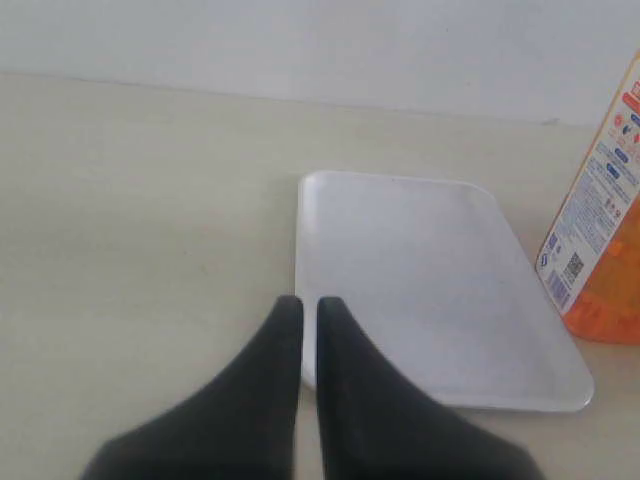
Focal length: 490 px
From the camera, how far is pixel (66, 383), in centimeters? 29.6 centimeters.
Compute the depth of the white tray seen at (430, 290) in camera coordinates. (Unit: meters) Depth: 0.392 meters.
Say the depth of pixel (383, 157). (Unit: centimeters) Depth: 57.3 centimeters.
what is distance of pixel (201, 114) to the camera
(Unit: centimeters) It's 61.8 centimeters away.
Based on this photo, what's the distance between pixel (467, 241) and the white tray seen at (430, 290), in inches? I get 3.2 inches.
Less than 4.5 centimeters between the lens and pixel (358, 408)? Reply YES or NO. NO
